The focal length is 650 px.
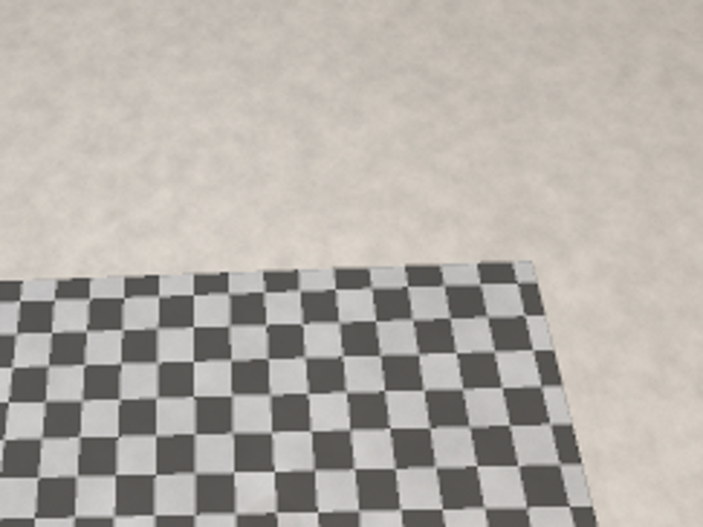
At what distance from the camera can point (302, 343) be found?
0.514 metres

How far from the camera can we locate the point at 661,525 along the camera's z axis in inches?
50.84

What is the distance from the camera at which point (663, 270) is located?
156.1cm

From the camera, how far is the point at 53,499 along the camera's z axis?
1.392ft

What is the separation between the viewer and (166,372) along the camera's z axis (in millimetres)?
484

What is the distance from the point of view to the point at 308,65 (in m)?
1.725
